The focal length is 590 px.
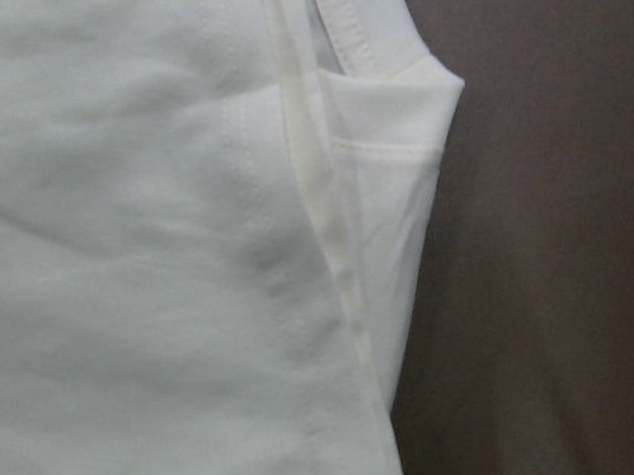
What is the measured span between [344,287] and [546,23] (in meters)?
0.103

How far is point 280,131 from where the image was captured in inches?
7.01

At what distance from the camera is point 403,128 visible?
0.578 ft

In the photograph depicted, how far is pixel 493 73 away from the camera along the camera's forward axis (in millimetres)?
178

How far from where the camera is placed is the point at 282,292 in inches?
6.95

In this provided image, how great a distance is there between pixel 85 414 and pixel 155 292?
0.041 m

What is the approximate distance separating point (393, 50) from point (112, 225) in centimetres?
10.1

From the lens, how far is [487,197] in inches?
6.95

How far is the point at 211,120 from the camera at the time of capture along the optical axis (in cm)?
18.0

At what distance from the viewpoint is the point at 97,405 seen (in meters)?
0.176

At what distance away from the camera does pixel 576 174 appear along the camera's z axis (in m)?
0.176

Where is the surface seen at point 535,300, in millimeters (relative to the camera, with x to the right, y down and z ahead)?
(65, 19, 174)

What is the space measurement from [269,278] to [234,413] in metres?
0.041

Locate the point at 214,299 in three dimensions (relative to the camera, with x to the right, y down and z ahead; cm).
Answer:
(-3.1, 1.8, 17.7)

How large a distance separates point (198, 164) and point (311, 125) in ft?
0.120

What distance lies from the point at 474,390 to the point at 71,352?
12.0 cm

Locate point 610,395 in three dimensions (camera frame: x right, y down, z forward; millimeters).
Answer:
(85, 46, 171)

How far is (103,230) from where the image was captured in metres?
0.180
